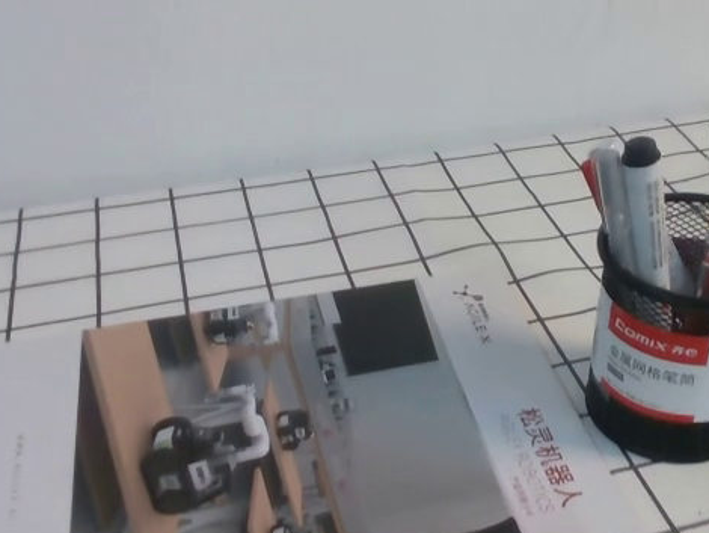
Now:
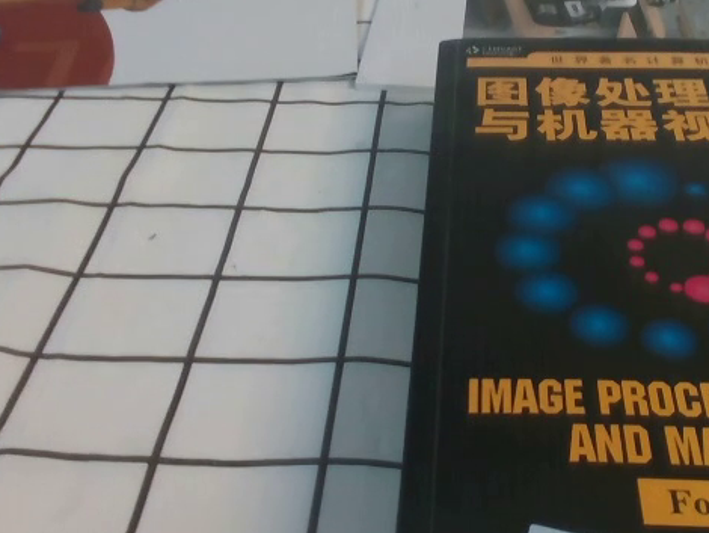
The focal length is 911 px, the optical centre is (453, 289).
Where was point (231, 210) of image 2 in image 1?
out of view
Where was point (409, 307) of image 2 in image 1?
out of view
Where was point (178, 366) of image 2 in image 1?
out of view
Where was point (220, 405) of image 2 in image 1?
out of view
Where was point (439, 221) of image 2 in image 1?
out of view
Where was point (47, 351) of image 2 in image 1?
out of view
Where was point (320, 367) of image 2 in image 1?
out of view
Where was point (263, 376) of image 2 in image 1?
out of view
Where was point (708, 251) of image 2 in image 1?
out of view
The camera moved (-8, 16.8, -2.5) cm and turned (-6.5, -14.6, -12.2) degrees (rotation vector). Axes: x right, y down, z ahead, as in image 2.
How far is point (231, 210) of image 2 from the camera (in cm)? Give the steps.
Same point in image 1: out of view, so can't triangulate
Depth ~ 35.3 cm
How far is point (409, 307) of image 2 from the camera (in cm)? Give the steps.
Same point in image 1: out of view, so can't triangulate
Depth ~ 31.3 cm
